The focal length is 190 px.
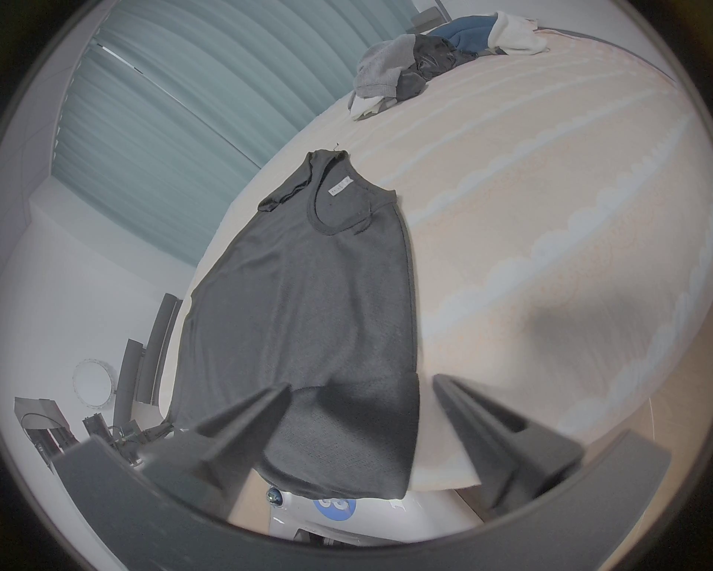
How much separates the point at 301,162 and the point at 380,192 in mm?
381

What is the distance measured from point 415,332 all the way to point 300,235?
181 millimetres

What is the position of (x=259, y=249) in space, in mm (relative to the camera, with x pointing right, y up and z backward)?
(-158, 58, -292)

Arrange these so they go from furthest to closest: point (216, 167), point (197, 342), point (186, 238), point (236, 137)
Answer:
1. point (186, 238)
2. point (216, 167)
3. point (236, 137)
4. point (197, 342)

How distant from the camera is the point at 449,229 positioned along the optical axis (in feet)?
0.374

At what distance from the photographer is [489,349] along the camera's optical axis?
75 millimetres

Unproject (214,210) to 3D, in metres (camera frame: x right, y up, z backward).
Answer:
(-1.381, 0.732, -1.540)

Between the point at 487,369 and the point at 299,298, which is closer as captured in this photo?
the point at 487,369

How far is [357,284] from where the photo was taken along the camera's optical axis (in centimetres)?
13.6

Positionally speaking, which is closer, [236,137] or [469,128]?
[469,128]

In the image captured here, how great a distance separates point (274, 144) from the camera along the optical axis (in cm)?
121.5

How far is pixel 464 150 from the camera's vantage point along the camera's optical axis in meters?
0.133

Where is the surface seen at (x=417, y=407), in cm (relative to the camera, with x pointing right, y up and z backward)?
(2.9, -5.8, -8.0)

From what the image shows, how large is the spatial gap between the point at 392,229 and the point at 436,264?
0.046 m

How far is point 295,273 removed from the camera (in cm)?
19.3

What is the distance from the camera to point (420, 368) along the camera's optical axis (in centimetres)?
9.0

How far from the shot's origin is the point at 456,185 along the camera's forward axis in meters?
0.124

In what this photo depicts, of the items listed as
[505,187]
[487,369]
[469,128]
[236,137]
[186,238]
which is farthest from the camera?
[186,238]

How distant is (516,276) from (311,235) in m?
0.190

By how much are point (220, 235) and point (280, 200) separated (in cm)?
67.6

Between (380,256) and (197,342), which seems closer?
(380,256)

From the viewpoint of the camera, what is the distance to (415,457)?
0.239 ft

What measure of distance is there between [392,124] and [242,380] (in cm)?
39.4
